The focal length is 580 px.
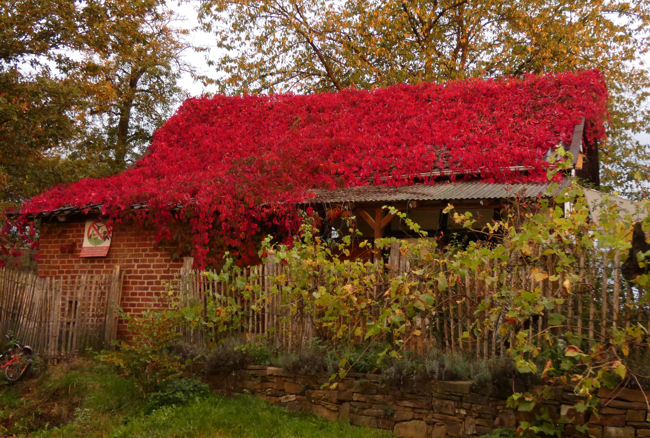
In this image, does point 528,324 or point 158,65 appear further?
point 158,65

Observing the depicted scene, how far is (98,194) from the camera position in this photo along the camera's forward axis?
10044 millimetres

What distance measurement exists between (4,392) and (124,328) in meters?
2.03

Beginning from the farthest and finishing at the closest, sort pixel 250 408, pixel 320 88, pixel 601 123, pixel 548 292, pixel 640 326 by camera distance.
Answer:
pixel 320 88 > pixel 601 123 > pixel 250 408 > pixel 548 292 > pixel 640 326

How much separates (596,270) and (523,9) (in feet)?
52.5

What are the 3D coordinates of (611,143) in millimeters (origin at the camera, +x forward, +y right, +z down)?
(18422, 9100, -2394)

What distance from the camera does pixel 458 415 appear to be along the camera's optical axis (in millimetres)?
5348

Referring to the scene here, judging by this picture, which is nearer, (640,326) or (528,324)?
(640,326)

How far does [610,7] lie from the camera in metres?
19.7

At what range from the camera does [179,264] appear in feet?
31.8

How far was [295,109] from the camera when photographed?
44.5 ft

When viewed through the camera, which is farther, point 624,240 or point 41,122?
point 41,122

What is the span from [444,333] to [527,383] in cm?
97

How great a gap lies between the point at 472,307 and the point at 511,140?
5775mm

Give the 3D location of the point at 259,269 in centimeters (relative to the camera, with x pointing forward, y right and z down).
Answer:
(715, -81, 63)

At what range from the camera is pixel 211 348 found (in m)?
7.10

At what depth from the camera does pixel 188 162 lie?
40.2 ft

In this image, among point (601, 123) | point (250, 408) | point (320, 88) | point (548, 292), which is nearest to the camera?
point (548, 292)

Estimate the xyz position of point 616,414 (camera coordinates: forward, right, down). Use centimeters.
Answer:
(470, 236, 158)

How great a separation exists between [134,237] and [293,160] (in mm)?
3150

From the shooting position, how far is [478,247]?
18.5ft

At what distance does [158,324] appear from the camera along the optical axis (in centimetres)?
706

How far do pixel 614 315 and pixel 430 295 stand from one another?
151 cm
